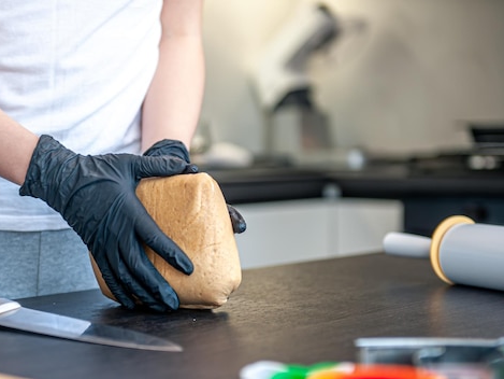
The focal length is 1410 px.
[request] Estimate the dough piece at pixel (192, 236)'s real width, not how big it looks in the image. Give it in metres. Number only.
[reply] 0.13
